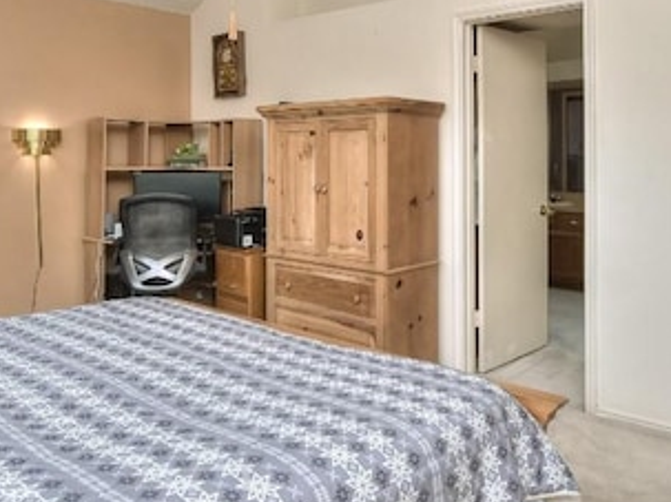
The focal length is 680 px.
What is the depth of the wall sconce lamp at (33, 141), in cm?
444.5
